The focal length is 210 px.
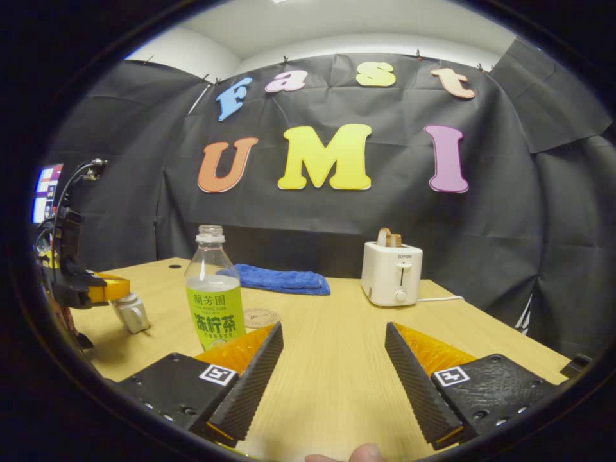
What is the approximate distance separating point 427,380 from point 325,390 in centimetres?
19.4

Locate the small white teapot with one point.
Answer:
(132, 315)

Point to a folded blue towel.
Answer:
(282, 280)

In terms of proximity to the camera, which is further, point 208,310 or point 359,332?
point 359,332

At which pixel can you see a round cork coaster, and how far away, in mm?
(260,316), 402 mm

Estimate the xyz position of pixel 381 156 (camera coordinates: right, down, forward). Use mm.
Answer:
(269, -331, 729)

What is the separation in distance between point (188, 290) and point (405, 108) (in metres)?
0.991

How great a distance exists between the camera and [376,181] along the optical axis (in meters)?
0.735

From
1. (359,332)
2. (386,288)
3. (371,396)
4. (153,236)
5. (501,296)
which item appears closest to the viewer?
(371,396)

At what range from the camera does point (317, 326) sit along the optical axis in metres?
0.374

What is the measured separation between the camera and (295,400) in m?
0.164

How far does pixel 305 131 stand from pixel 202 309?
0.848m

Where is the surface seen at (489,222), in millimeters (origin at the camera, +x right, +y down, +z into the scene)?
(693, -62, 598)

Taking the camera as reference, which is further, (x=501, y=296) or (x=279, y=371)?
(x=501, y=296)

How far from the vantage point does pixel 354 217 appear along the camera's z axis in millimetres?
756

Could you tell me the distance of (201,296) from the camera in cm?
19.0

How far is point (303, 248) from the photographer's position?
0.806m

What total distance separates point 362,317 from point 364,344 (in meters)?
0.124

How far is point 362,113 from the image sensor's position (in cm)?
75.0

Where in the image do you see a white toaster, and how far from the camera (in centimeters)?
(392, 282), 45.6 centimeters

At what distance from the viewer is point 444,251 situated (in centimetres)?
66.3
